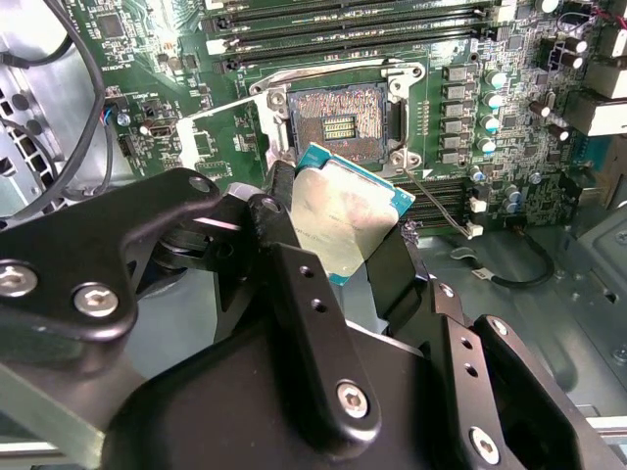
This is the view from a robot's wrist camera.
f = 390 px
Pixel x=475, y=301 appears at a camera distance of 0.24 m.
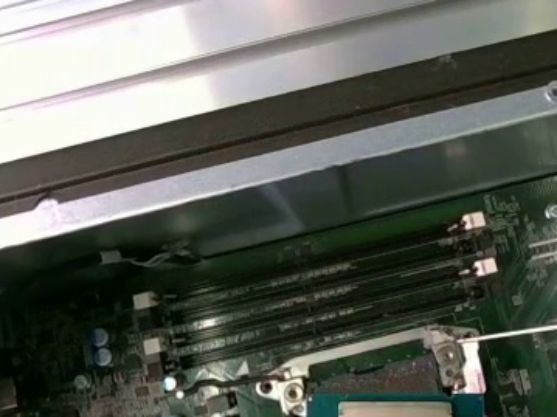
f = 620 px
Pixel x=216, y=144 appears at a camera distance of 0.14 m.
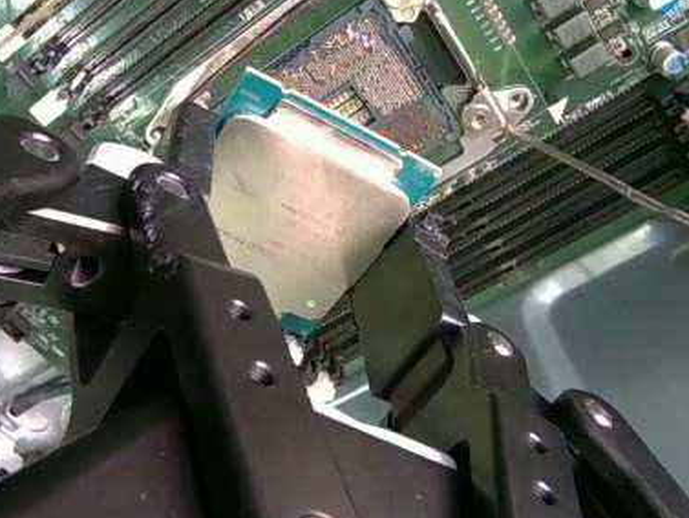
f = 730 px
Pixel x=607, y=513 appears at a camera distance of 0.11 m.
